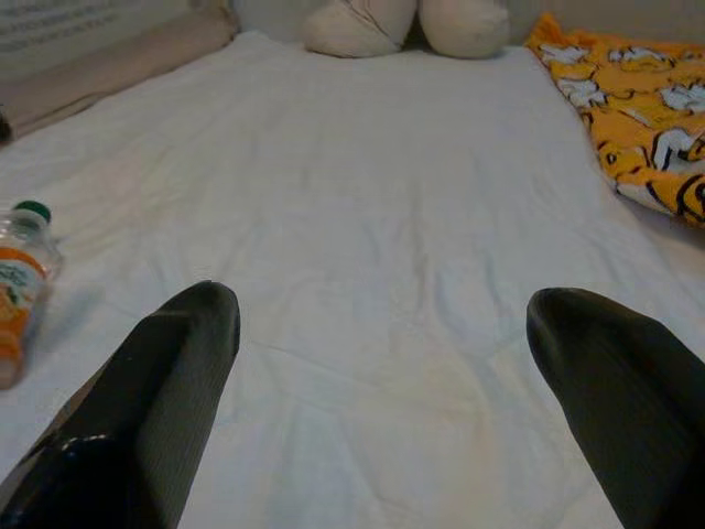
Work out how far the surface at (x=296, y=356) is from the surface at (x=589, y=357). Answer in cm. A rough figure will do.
26
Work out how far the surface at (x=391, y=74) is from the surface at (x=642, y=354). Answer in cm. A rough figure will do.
93
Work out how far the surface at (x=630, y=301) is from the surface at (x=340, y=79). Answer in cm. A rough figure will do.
70
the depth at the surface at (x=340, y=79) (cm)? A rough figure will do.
88
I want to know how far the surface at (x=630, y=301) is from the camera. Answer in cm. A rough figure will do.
36
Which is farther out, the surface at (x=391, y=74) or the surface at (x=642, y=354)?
surface at (x=391, y=74)
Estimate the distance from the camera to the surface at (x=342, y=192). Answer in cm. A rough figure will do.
51
